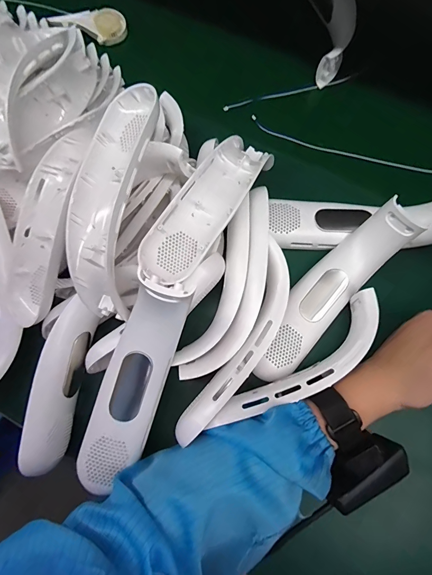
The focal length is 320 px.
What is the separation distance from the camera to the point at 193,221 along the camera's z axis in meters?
0.30

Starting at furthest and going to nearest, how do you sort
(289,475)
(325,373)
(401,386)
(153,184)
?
(153,184) → (325,373) → (401,386) → (289,475)

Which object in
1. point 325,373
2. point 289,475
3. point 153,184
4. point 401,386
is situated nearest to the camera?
point 289,475

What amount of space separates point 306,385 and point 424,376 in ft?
0.28

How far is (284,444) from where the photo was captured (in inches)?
9.08

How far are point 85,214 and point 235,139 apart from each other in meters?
0.17

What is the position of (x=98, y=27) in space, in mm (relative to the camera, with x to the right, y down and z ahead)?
(-153, -340, 426)

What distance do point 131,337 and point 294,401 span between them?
143 mm

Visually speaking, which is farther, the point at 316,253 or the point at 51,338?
the point at 316,253

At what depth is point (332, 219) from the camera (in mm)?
333

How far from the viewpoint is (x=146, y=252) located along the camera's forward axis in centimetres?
28.2

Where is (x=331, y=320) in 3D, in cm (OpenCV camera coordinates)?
(11.4, 3.3, 32.1)

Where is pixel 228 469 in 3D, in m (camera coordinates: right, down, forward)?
(0.009, 0.133, 0.236)

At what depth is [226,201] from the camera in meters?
0.31

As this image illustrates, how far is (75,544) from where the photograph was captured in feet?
0.66

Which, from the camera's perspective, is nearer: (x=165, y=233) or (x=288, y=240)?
(x=165, y=233)

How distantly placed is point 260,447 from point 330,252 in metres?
0.20

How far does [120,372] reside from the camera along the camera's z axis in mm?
264

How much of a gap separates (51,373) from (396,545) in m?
0.37

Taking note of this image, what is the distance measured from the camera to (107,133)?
0.924ft

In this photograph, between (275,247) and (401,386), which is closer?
(401,386)

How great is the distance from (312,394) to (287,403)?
0.02m

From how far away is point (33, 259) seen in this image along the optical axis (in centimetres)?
30.5
